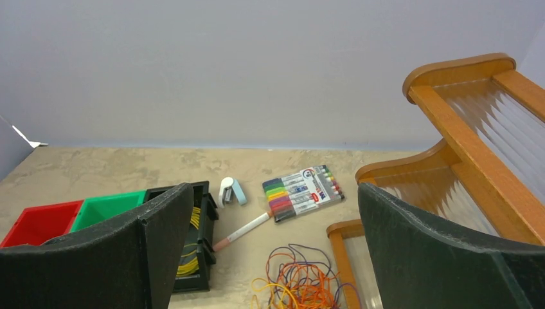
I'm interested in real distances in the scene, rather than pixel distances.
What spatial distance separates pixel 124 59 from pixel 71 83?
176mm

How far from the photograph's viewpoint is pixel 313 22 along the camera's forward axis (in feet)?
1.494

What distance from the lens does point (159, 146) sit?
0.730m

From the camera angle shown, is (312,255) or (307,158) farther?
(307,158)

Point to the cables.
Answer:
(302,283)

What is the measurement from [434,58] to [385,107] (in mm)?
119

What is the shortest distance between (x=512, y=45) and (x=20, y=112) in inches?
43.06

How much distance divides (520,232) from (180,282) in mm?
426

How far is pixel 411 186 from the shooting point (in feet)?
1.293

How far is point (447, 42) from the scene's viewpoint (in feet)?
1.462

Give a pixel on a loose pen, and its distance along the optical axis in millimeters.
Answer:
(241, 232), 515 millimeters

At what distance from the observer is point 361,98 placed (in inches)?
21.46

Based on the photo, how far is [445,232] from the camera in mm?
81

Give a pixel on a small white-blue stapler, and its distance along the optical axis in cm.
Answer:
(231, 191), 56.8 cm

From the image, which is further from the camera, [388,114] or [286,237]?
[388,114]

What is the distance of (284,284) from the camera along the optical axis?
0.444m

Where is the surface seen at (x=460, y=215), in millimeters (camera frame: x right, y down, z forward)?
(299, 92, 453)

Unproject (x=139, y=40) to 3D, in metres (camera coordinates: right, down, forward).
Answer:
(-0.262, -0.224, 0.526)

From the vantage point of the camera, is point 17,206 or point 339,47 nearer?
point 339,47

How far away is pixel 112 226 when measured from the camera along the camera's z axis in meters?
0.087
